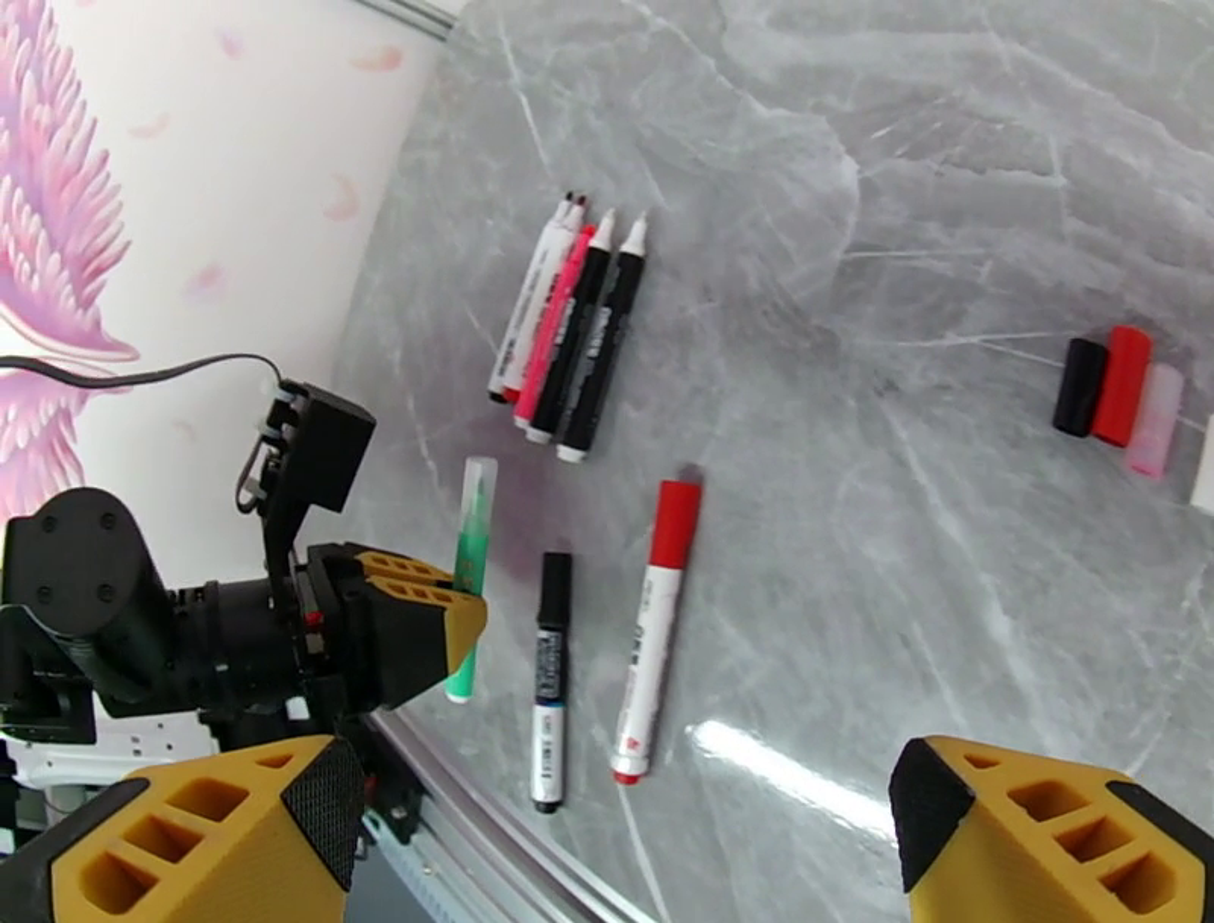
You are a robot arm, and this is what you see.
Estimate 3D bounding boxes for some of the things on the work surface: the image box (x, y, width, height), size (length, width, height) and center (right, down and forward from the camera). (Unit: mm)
red and white marker: [612, 481, 91, 304]; [142, 14, 16]; [23, 80, 280] mm

